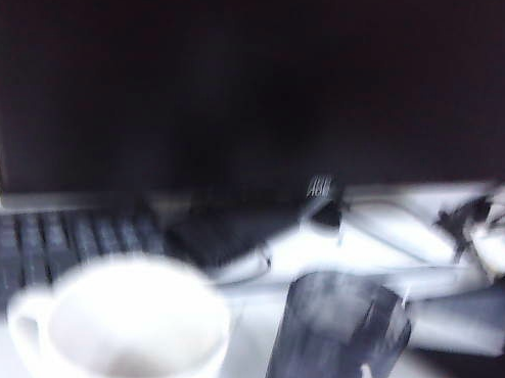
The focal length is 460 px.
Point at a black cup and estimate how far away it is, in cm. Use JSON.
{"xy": [363, 321], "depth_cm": 30.2}
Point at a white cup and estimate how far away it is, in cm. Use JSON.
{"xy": [123, 343], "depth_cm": 26.3}
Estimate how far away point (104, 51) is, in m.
0.311
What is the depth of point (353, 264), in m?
0.504
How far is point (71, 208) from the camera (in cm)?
46.4
